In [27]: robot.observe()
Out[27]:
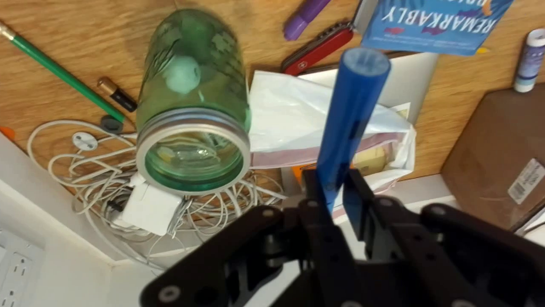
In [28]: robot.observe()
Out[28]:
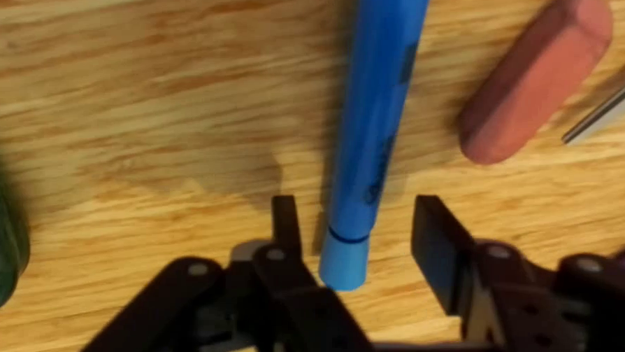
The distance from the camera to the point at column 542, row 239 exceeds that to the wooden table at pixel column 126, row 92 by 0.078 meters.
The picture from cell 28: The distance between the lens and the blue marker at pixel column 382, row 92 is 0.143 meters.
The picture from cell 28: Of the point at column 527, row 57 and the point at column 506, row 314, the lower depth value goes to the point at column 506, row 314.
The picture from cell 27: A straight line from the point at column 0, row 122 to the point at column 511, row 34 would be 0.651 meters long.
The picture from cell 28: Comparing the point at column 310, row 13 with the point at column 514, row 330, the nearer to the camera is the point at column 514, row 330.
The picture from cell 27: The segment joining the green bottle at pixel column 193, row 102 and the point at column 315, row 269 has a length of 0.168 meters.
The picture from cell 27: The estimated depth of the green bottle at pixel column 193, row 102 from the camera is 0.221 meters.
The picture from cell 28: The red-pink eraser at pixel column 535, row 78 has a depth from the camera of 0.155 meters.
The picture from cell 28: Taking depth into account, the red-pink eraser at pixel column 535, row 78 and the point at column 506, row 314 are 0.084 meters apart.
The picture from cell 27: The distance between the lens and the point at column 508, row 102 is 0.457 meters.
